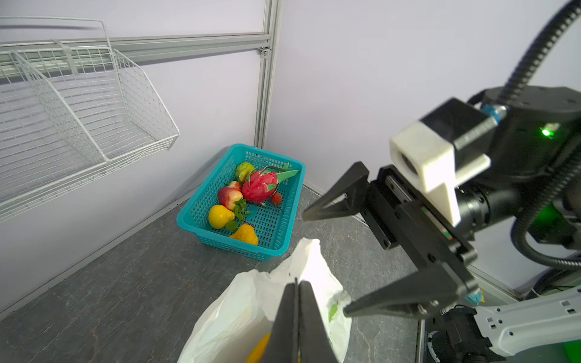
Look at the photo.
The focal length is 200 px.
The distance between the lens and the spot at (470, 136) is four inches.
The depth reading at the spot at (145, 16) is fifteen inches.
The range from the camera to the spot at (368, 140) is twenty-six inches.
